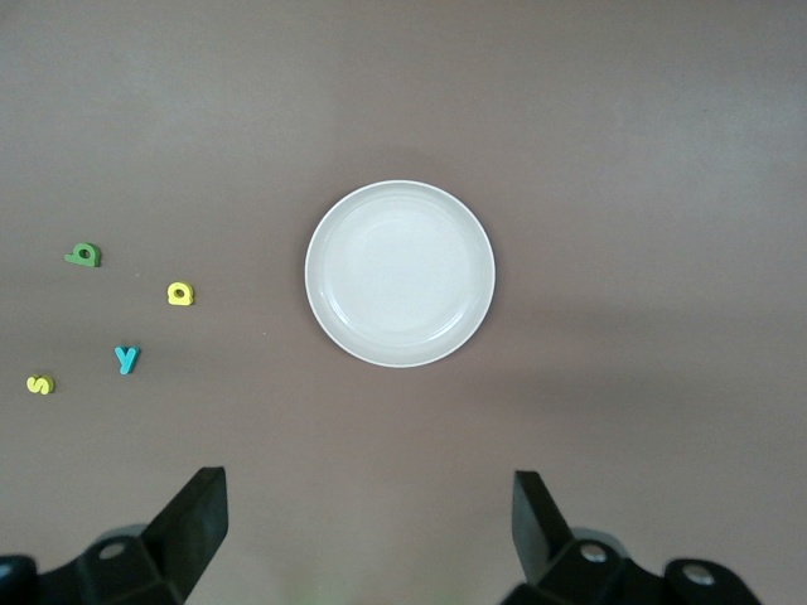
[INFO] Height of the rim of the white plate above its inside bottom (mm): 19 mm
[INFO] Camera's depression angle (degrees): 78 deg
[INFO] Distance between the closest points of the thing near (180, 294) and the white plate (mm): 130 mm
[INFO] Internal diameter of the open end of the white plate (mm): 187 mm
